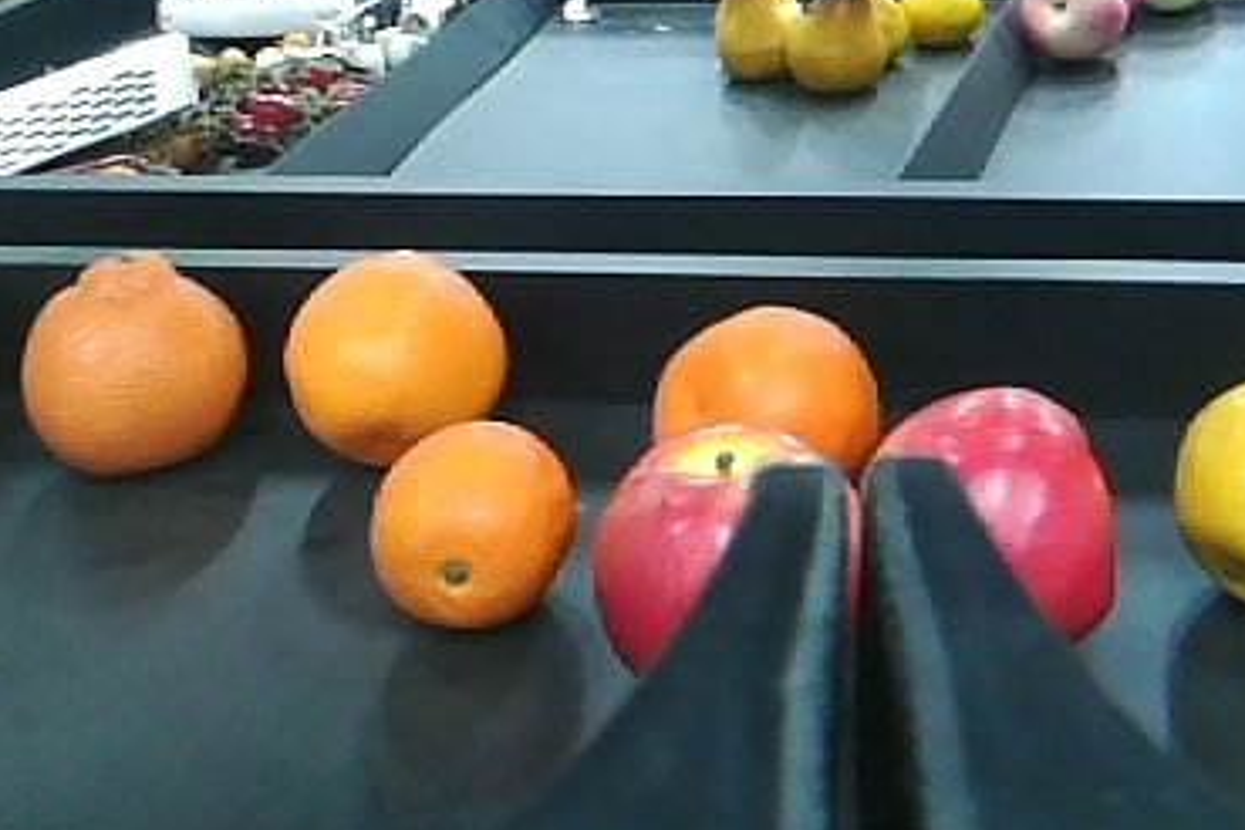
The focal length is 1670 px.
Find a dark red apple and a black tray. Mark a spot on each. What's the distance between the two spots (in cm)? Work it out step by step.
Dark red apple: pixel (1020, 453), depth ~ 56.4 cm
Black tray: pixel (119, 733), depth ~ 58.0 cm
Gap across the image ~ 32.4 cm
Depth gap = 58.0 - 56.4 = 1.6 cm
Distance = sqrt(gap across the image**2 + depth gap**2) = sqrt(32.4**2 + 1.6**2) = 32.4 cm
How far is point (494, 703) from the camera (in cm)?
58.7
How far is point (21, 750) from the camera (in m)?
0.57
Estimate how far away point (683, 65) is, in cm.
136.4
